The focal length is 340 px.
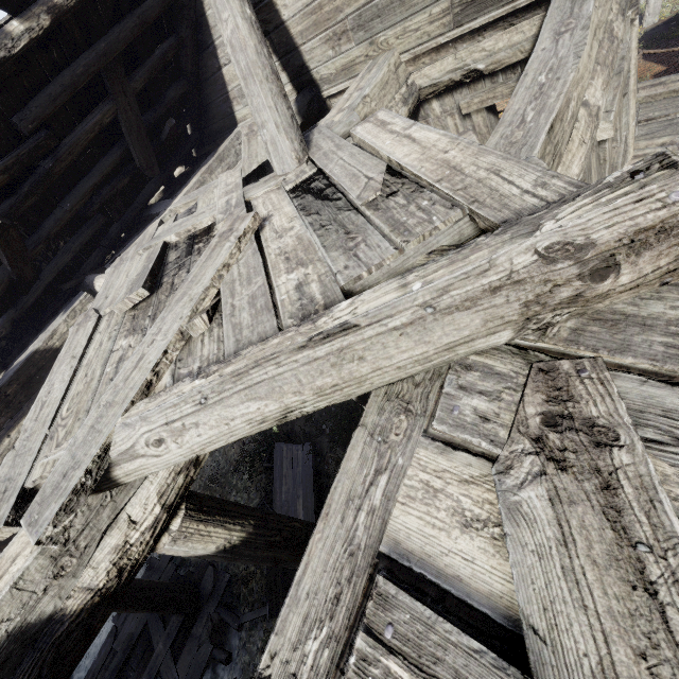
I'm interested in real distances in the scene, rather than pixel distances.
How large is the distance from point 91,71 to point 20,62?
87 centimetres

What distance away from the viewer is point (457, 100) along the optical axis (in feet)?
17.3

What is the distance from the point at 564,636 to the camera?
93 cm

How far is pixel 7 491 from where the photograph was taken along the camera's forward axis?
7.29 feet

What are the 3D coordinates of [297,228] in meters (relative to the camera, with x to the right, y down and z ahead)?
(-0.33, -0.87, 2.67)

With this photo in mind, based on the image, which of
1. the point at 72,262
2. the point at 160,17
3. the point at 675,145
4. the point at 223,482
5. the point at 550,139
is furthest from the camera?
the point at 223,482

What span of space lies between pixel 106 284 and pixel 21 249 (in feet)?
6.29

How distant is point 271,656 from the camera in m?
1.26

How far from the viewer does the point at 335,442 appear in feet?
26.6

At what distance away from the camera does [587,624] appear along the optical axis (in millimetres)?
924

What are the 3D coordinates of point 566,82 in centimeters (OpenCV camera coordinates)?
(168, -190, 251)

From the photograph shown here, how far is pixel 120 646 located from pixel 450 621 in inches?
470

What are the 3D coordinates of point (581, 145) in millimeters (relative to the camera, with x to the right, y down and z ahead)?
(1971, -1574, 2760)

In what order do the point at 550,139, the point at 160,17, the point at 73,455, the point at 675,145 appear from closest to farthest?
the point at 73,455, the point at 550,139, the point at 675,145, the point at 160,17

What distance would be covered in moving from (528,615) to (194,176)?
816 centimetres

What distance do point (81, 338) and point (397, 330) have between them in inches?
138

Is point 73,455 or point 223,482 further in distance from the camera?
point 223,482

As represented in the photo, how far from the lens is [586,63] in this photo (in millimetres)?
2834

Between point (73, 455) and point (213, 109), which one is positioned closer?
point (73, 455)

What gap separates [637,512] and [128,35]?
765cm

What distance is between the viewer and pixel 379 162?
273cm

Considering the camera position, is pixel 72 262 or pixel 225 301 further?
pixel 72 262

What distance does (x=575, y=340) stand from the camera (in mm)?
1364
